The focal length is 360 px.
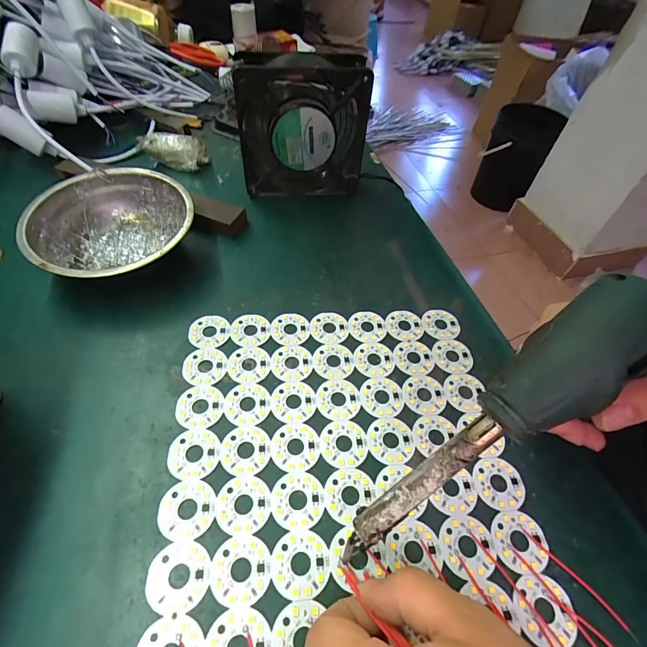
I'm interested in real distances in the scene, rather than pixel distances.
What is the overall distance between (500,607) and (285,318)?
21.9 cm

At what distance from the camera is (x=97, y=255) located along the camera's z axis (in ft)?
1.033

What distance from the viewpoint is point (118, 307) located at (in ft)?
0.953

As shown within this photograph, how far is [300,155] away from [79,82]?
0.890ft

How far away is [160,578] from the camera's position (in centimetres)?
18.2

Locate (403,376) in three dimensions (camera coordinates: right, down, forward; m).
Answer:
(0.059, 0.039, 0.265)

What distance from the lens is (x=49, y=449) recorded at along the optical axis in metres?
0.217

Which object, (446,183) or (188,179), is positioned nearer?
(188,179)

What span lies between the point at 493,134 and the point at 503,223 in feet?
1.287

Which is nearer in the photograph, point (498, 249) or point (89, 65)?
point (89, 65)

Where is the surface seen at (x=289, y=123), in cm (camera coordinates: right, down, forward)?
(-3.1, -18.3, 32.9)

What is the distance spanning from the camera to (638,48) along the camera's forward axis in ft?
3.549

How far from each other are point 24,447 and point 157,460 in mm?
82

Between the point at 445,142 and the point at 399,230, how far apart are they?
2.227m

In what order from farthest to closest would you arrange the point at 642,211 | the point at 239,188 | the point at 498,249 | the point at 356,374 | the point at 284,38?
the point at 498,249, the point at 642,211, the point at 284,38, the point at 239,188, the point at 356,374

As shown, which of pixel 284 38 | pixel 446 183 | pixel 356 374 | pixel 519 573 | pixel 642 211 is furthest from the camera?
pixel 446 183

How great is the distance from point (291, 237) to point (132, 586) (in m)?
0.283

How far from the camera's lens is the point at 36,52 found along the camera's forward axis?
37.8cm

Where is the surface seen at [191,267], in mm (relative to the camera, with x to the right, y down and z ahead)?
(-120, -50, 327)

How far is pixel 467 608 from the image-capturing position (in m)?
0.144

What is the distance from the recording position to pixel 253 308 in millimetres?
293

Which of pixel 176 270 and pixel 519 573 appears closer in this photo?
pixel 519 573

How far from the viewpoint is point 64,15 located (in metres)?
0.397
